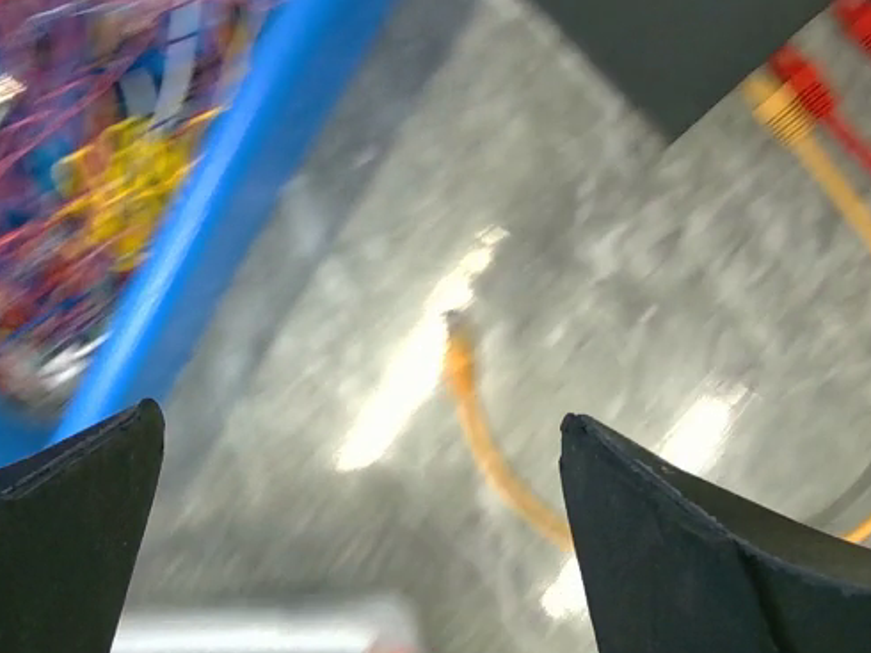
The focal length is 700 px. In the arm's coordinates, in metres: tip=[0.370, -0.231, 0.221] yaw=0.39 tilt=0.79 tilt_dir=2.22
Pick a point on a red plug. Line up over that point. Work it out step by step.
Red plug: pixel (861, 13)
Where the gripper would land: (484, 329)
Offset right in the image ≈ 0.151 m
Offset up in the image ≈ 0.134 m
Image right, in the arm's axes = (cos(yaw), sin(yaw)) = (cos(0.39), sin(0.39)) = (0.925, 0.380)
Image up, in the arm's axes = (-sin(yaw), cos(yaw)) = (-0.380, 0.925)
Move = offset right × image right + offset up × image up = 0.151 × (0.925, 0.380) + 0.134 × (-0.380, 0.925) = (0.089, 0.181) m
Target = tip + move = (0.370, -0.231) + (0.089, 0.181) = (0.459, -0.050) m
Distance to move = √(0.089² + 0.181²) = 0.202 m
Lined up to begin with (within 0.02 m)? 0.202 ≥ 0.02, so no
